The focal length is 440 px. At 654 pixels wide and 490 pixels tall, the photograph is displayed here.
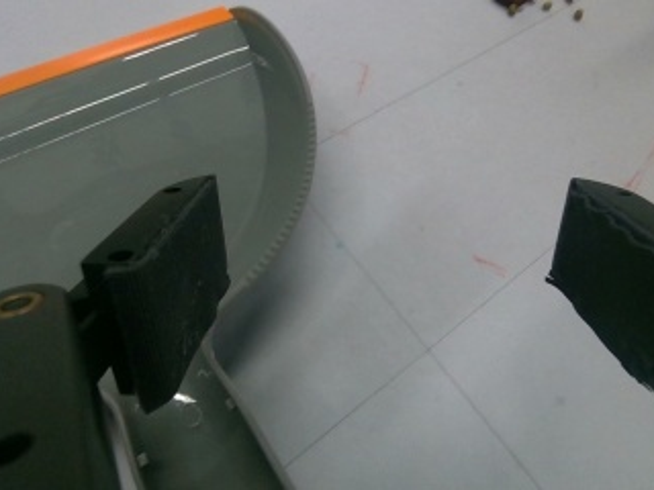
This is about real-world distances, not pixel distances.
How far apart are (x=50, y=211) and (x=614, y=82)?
25.0 cm

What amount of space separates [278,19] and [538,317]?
0.582ft

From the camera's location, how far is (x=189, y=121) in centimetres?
18.6

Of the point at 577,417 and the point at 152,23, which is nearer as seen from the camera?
the point at 577,417

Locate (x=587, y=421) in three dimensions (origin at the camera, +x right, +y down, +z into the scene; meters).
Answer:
(0.085, 0.058, 0.137)

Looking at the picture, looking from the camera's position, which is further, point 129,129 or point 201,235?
point 129,129

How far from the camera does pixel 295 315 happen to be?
151 mm

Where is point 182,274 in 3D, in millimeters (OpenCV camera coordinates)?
(-27, 6, 85)

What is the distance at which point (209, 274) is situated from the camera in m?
0.097

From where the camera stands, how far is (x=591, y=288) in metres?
0.086

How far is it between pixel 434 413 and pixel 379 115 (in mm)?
122

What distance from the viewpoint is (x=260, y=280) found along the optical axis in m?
0.156

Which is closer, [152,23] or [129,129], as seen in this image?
[129,129]

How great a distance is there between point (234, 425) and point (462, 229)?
10.5 cm

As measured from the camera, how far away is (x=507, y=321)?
0.495 feet

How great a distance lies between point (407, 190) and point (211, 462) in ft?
0.377

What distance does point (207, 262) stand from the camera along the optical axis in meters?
0.096

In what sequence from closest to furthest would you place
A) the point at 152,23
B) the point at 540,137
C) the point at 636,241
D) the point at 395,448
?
the point at 636,241 → the point at 395,448 → the point at 540,137 → the point at 152,23

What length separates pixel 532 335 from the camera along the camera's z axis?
0.489 ft

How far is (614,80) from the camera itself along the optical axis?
203 mm

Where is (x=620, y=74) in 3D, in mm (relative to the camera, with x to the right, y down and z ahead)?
(144, -84, 205)

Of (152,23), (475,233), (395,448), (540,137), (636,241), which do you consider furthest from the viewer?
(152,23)

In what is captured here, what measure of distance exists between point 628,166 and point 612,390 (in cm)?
9.9
